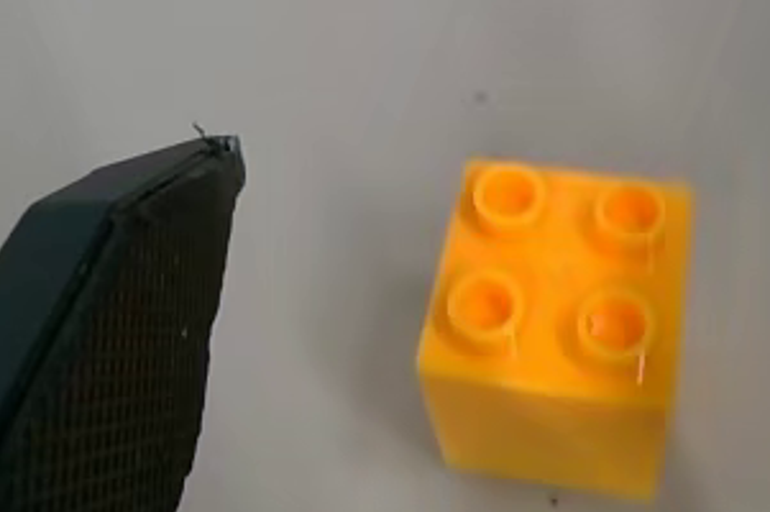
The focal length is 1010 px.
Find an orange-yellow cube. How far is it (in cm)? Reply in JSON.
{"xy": [548, 354], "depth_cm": 12.5}
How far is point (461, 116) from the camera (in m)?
0.189
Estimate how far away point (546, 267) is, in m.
0.131
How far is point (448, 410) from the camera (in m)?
0.133
